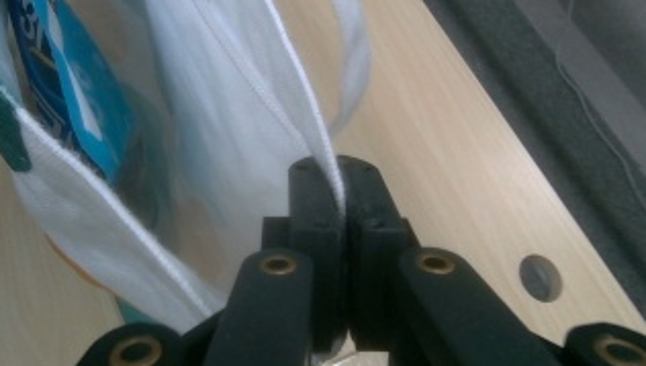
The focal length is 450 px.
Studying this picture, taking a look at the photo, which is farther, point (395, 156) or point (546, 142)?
point (546, 142)

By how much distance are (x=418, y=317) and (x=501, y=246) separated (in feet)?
1.51

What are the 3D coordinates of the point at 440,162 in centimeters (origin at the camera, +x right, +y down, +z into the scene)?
(13.0, -2.3, 50.8)

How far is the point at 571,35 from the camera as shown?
5.676ft

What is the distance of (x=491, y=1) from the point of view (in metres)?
1.72

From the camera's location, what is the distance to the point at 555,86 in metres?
1.60

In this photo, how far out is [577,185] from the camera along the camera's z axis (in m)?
1.44

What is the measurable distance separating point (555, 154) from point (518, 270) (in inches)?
44.81

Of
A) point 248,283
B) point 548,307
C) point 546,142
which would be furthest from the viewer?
point 546,142

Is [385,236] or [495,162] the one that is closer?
[385,236]

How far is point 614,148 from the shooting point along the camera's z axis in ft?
5.05

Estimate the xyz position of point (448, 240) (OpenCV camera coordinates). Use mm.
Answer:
(128, 58, 473)

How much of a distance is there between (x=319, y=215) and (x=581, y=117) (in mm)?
1736

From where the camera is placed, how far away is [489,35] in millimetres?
1636

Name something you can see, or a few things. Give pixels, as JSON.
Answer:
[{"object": "blue pack", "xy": [64, 70]}, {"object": "bag", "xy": [203, 101]}]

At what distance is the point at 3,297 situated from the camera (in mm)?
346

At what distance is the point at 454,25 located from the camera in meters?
1.62
